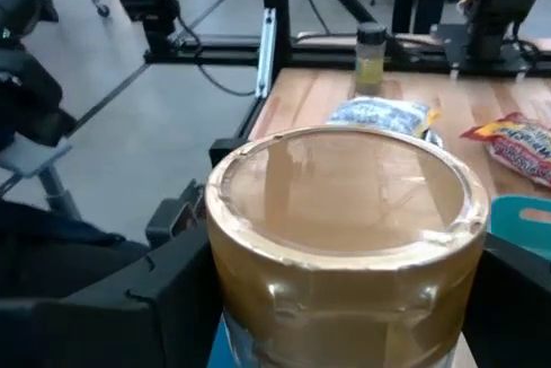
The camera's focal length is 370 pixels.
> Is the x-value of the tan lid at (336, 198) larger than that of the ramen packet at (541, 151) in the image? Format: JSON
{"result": "no"}
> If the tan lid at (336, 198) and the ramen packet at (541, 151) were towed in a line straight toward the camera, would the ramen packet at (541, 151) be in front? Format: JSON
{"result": "no"}
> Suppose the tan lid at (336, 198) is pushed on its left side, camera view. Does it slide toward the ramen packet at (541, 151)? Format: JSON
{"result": "yes"}
